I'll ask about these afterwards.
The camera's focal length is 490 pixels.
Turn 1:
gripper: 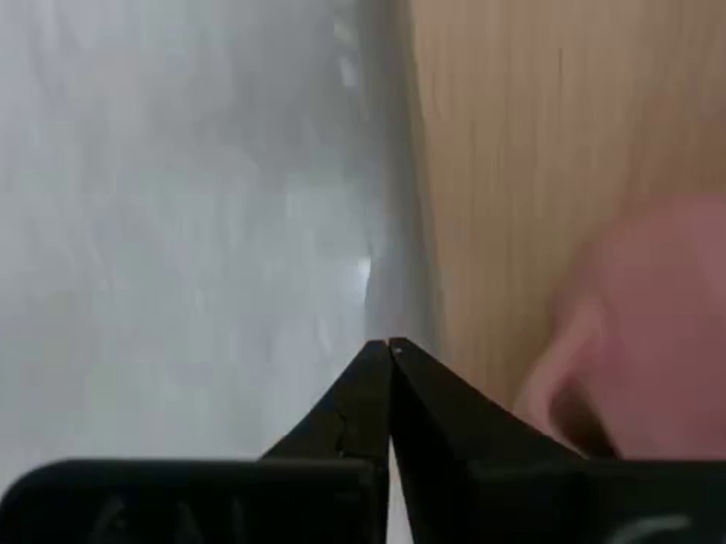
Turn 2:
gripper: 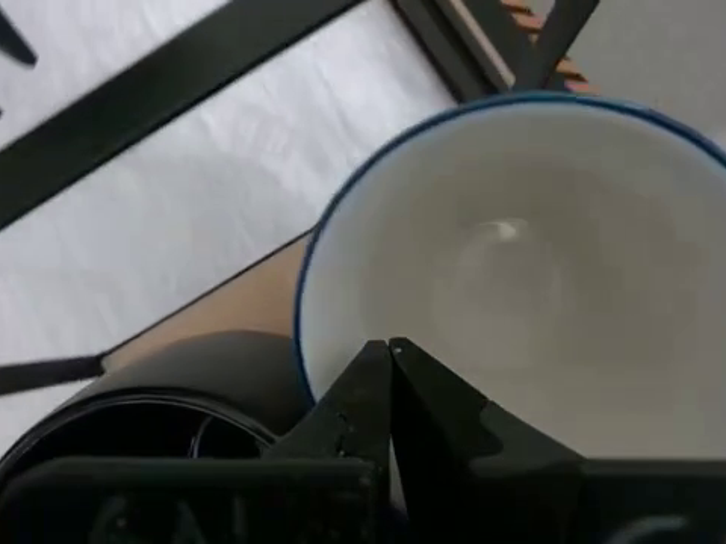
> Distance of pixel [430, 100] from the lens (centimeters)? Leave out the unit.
24.9
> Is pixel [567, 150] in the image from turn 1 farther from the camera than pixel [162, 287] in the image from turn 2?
no
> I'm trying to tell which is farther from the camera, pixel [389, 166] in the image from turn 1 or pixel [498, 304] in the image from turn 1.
pixel [389, 166] in the image from turn 1
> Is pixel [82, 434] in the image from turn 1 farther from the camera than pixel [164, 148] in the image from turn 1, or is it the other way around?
pixel [82, 434] in the image from turn 1
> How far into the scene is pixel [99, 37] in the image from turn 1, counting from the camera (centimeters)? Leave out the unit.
14.4
